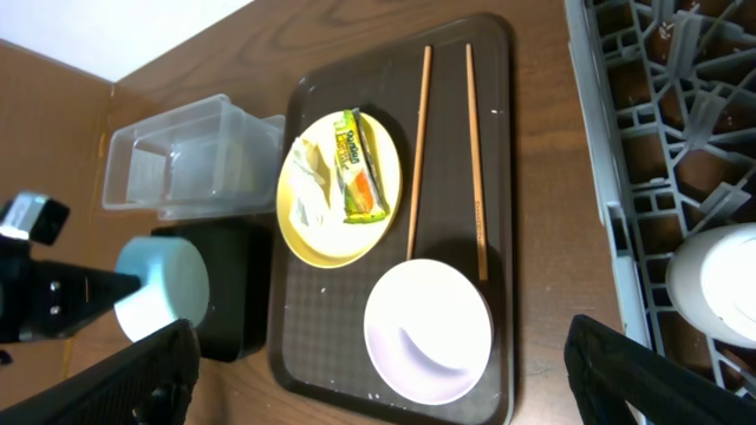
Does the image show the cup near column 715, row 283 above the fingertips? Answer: Yes
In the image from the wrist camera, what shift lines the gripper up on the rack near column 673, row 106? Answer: Right: 8.6 in / up: 1.0 in
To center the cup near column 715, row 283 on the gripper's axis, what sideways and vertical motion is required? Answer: Right: 6.3 in / down: 1.4 in
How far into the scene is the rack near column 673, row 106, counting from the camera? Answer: Roughly 10.9 in
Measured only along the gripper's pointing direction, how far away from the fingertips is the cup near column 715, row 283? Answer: Roughly 3.1 in
